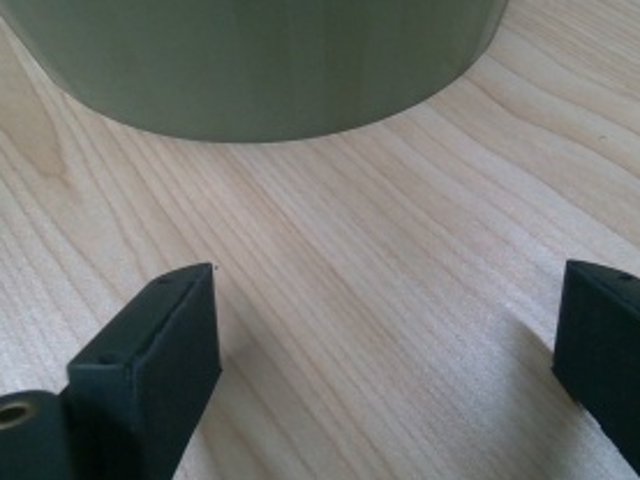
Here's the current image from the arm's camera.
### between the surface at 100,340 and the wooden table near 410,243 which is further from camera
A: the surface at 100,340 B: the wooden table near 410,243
B: the wooden table near 410,243

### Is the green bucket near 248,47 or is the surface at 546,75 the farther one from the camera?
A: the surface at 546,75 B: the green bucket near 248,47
A: the surface at 546,75

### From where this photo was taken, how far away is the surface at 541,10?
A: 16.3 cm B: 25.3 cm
A: 16.3 cm

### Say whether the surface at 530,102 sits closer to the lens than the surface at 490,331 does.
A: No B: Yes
A: No

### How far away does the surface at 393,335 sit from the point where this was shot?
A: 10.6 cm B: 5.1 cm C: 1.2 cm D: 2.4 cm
A: 10.6 cm

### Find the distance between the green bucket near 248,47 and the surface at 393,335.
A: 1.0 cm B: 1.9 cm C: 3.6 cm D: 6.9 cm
D: 6.9 cm

